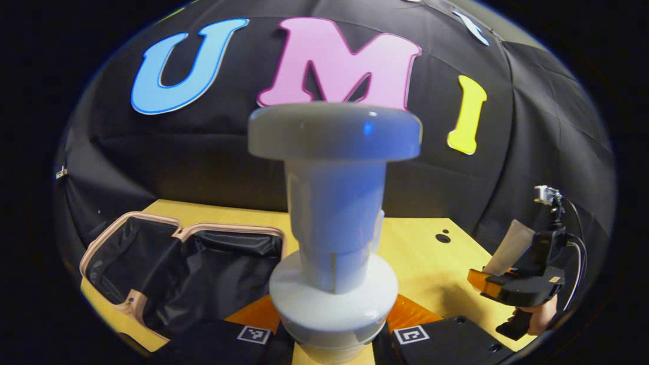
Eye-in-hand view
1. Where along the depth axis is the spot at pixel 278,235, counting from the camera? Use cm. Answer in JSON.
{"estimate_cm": 35.5}
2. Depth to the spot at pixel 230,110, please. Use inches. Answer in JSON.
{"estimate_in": 13.9}
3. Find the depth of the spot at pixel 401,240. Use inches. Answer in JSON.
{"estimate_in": 19.3}
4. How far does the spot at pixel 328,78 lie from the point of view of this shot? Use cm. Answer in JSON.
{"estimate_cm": 35.5}
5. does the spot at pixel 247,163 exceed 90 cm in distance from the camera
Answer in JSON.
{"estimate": false}
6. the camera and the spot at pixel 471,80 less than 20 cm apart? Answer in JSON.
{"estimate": false}
